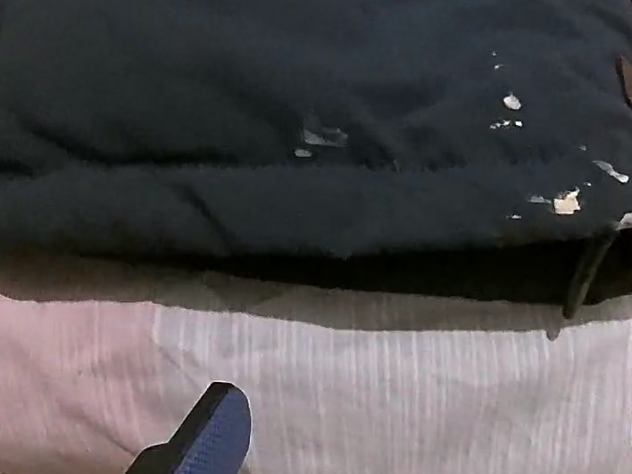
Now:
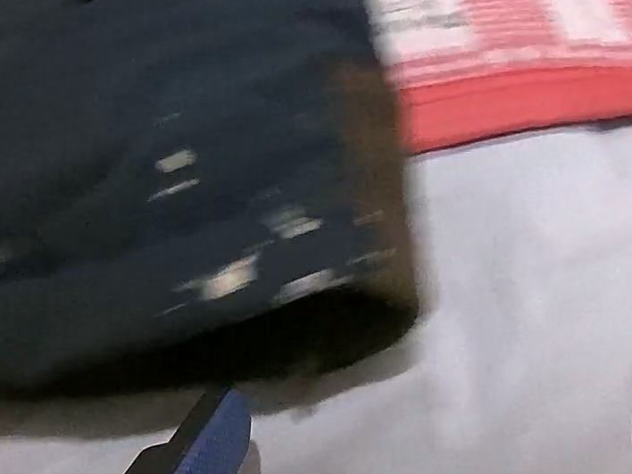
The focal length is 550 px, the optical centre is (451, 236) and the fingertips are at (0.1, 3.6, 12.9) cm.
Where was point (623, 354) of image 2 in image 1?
out of view
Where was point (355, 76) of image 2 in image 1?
out of view
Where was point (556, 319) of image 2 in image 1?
out of view
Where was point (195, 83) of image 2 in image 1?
[507, 43]
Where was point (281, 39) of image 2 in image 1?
[576, 28]
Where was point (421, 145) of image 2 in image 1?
out of view
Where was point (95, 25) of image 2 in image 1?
out of view
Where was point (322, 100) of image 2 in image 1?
[620, 87]
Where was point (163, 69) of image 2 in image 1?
[472, 22]
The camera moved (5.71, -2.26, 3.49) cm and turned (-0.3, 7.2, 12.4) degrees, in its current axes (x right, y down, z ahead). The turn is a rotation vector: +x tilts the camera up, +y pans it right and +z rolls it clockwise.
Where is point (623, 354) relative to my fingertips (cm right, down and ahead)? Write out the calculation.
Same point in image 1: out of view, so can't triangulate
Depth ≈ 16.9 cm
Right of the camera ≈ 5.6 cm
Down from the camera ≈ 3.8 cm
From the fingertips = (right, down, depth) - fingertips = (5.6, 3.8, 16.9) - (0.1, 3.6, 12.9) = (5.5, 0.2, 4.0) cm
Between the fingers? no
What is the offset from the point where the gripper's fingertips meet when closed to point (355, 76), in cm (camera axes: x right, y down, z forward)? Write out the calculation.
Same point in image 1: out of view, so can't triangulate
Depth ≈ 15.6 cm
Right of the camera ≈ -2.8 cm
Down from the camera ≈ -4.7 cm
From the fingertips = (right, down, depth) - fingertips = (-2.8, -4.7, 15.6) - (0.1, 3.6, 12.9) = (-2.9, -8.3, 2.7) cm
Between the fingers? no
